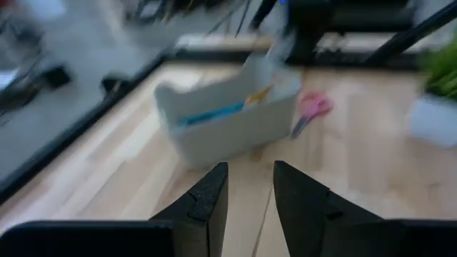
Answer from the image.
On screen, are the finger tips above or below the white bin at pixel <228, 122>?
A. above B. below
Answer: B
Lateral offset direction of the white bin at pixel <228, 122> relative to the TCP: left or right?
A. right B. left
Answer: B
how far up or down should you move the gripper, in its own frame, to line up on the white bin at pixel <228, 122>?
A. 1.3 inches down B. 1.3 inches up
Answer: A
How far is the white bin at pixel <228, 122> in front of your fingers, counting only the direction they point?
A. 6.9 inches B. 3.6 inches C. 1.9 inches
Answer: A
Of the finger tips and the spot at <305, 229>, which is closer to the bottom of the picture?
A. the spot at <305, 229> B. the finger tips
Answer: A
